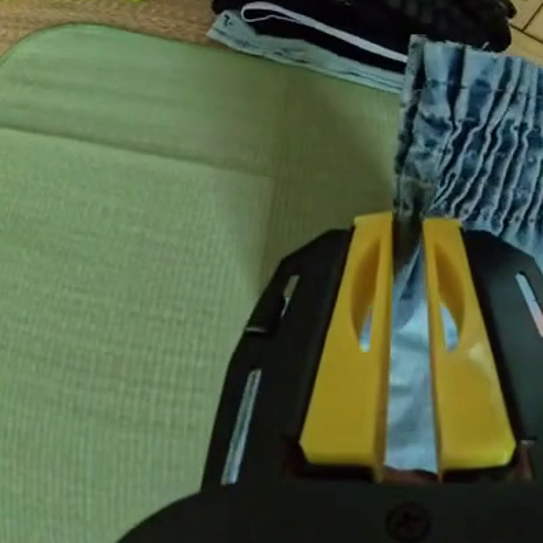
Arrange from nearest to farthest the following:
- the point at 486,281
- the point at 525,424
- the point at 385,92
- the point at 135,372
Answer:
the point at 525,424
the point at 486,281
the point at 135,372
the point at 385,92

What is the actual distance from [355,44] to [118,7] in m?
0.39

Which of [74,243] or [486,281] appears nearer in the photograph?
[486,281]

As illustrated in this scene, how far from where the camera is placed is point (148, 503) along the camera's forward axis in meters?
0.32

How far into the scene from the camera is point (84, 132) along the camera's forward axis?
435 millimetres

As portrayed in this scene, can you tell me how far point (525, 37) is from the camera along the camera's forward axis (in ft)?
3.29

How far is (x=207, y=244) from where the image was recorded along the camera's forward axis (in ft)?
1.33

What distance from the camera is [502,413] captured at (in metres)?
0.06

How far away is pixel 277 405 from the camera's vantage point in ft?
0.25

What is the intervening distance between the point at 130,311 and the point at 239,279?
0.367 ft

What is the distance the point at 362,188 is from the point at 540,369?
41.1cm

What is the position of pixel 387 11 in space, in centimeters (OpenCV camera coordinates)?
(12.9, -34.0, 41.6)

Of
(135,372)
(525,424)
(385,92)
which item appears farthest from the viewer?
(385,92)

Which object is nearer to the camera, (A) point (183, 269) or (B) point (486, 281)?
(B) point (486, 281)

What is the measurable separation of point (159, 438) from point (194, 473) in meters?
0.04

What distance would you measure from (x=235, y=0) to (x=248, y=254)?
1.130 feet

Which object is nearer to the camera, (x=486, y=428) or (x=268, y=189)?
(x=486, y=428)

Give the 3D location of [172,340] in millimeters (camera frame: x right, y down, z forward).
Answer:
(-96, 65, 371)

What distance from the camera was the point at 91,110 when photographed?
446mm

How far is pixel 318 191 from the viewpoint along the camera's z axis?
441 mm

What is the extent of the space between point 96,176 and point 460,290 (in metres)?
0.43

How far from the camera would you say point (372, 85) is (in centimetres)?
52.1

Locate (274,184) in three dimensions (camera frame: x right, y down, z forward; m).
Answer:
(0.002, -0.098, 0.438)
